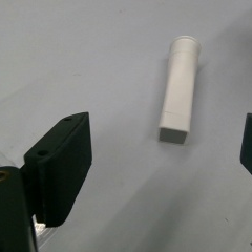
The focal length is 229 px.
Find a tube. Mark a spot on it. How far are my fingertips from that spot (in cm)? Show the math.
Where the fingertips would meet: at (172, 130), depth ≈ 11.2 cm
Tube: at (178, 100), depth ≈ 15.6 cm
Ahead = object depth − fingertip depth = 15.6 − 11.2 = 4.4 cm
Right of the fingertips ≈ 0.8 cm
Down from the fingertips ≈ -2.0 cm
Total distance = √(ahead² + right² + down²) = √(4.4² + 0.8² + (-2.0)²) = 4.9 cm
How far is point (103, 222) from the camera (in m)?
0.13
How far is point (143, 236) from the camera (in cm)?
12.5
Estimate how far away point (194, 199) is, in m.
0.14
